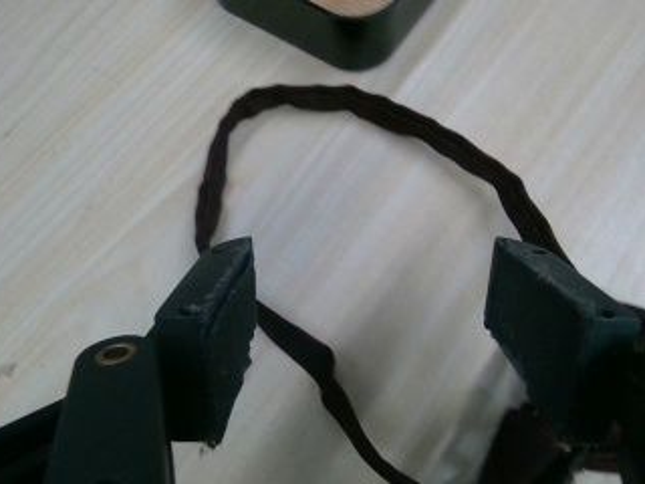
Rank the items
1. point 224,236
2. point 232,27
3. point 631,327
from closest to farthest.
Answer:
point 631,327 < point 224,236 < point 232,27

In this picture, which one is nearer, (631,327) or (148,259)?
(631,327)

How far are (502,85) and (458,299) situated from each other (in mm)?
92

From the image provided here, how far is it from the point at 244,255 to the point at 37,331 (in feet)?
0.390

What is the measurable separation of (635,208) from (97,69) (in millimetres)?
233

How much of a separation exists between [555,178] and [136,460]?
166 mm

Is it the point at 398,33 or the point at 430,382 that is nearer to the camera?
the point at 430,382

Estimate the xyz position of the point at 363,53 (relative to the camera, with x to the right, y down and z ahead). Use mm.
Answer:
(17, -77, 177)

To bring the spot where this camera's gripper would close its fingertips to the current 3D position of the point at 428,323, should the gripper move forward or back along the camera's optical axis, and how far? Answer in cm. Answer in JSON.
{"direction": "forward", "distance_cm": 3.9}

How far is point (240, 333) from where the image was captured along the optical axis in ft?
0.291

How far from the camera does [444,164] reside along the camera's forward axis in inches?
6.68

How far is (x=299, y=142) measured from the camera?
17.9 cm

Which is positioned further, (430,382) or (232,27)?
(232,27)

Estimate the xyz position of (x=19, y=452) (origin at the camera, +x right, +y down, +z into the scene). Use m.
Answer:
(-0.043, 0.030, 0.063)

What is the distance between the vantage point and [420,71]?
184 mm

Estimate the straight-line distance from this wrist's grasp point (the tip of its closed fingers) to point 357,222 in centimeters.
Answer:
5.5

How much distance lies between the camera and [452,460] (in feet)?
0.456

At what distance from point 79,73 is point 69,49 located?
1.6 cm

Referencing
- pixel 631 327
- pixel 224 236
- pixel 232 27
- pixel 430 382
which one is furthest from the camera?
pixel 232 27

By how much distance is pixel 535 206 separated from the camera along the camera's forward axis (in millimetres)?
158

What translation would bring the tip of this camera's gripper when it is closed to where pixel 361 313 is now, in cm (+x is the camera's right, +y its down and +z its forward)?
(0.1, 1.8, 4.3)

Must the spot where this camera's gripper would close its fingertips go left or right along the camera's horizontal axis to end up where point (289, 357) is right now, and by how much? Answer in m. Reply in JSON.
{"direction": "left", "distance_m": 0.024}

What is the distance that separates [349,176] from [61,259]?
4.65 inches

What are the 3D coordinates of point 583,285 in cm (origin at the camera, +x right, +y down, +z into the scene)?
(4.7, 0.8, 7.7)

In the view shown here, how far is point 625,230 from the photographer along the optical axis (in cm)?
15.5

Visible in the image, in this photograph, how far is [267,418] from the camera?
0.148 meters

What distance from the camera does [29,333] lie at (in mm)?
166
